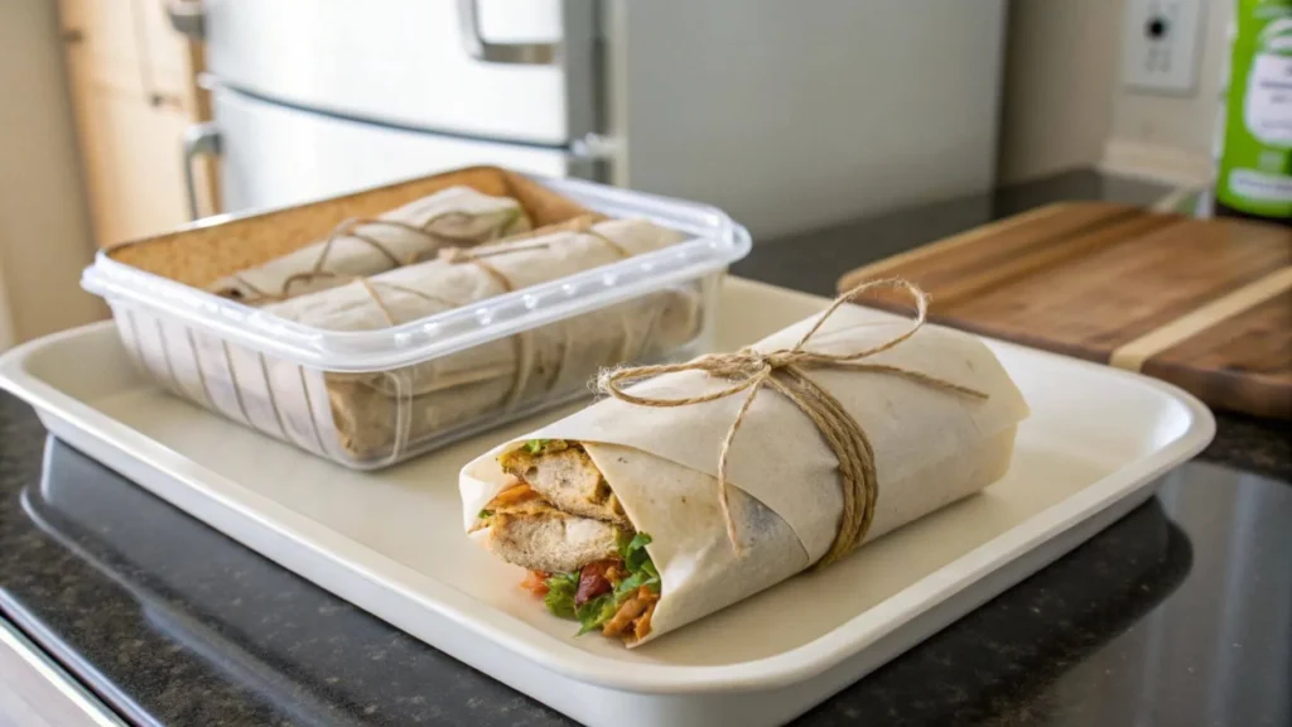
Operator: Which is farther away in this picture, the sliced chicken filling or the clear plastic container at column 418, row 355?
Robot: clear plastic container
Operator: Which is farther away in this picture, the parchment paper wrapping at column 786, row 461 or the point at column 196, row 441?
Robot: point at column 196, row 441
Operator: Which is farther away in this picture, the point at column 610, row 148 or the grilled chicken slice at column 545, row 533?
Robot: point at column 610, row 148
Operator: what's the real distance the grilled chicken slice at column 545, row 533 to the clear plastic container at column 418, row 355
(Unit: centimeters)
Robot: 10
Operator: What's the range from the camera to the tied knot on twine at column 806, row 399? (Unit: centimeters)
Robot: 55
